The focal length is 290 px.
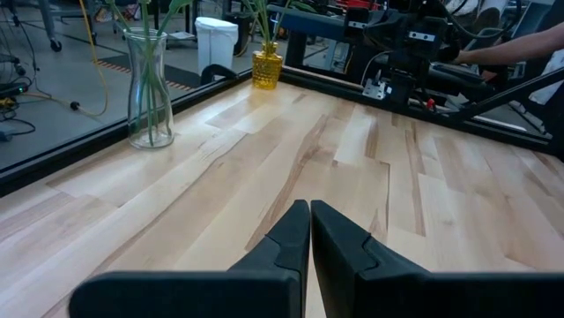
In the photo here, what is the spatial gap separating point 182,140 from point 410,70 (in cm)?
51.8

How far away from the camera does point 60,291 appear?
8.02 inches

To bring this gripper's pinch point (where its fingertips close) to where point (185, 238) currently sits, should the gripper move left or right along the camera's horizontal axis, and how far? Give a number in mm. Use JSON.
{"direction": "left", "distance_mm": 102}

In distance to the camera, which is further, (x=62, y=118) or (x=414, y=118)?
(x=62, y=118)

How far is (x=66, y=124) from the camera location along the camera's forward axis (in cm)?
198.3

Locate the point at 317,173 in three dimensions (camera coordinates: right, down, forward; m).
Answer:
(0.046, 0.017, 0.400)

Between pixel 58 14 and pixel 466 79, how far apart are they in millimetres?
4543

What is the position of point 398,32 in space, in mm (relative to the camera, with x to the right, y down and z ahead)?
(199, -225, 495)

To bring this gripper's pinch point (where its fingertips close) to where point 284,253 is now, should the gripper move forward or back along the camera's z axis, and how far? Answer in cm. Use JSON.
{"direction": "back", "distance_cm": 4.5}

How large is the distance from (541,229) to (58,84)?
328.2 cm

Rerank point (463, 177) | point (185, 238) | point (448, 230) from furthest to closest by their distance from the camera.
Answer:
point (463, 177) > point (448, 230) > point (185, 238)

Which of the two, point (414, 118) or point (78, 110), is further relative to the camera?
point (78, 110)

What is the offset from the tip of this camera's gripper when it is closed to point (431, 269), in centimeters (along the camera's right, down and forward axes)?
(13.6, 8.8, 17.2)

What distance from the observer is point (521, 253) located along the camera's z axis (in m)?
0.326

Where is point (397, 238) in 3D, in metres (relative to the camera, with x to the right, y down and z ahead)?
(0.125, 0.084, 0.314)

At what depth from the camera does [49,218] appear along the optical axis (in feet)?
0.839

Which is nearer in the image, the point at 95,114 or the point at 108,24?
the point at 95,114

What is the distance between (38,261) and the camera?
221 millimetres

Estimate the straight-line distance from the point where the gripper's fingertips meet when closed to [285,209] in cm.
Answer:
21.7

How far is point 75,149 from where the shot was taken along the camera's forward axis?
327 mm

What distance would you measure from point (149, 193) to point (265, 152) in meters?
0.172

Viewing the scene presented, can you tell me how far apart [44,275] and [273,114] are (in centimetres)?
41.4

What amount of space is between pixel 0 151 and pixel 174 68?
2.152 metres

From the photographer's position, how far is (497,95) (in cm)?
61.4

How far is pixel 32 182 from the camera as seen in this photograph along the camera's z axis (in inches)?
11.37

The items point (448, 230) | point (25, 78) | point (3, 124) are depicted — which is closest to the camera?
point (448, 230)

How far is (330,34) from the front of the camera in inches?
39.47
